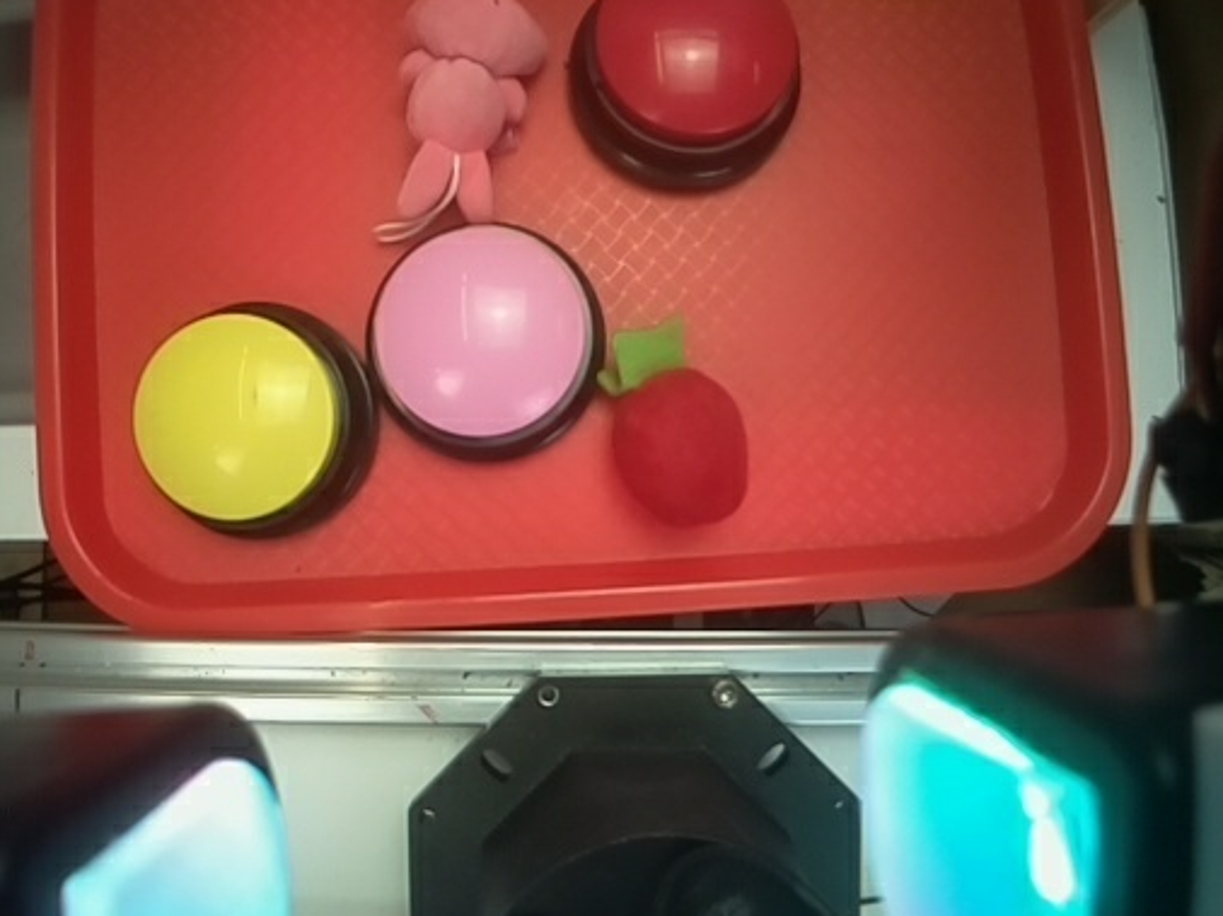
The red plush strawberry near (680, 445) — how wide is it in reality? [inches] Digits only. 1.7
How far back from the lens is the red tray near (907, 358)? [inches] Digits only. 11.7
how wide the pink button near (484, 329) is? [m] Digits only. 0.078
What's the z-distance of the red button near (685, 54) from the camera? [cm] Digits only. 26.2
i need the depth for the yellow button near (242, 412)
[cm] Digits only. 26.3
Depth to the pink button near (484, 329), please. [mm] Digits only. 265
